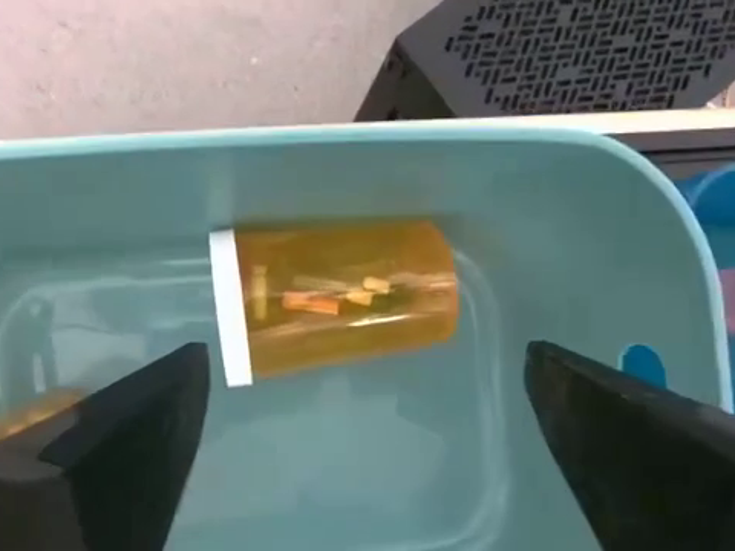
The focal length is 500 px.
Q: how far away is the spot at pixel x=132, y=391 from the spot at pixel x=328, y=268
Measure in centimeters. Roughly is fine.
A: 7 centimeters
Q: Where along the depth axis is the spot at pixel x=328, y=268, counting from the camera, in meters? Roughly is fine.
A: 0.14 meters
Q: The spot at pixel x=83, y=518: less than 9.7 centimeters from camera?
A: Yes
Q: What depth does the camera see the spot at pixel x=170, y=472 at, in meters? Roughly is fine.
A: 0.08 meters
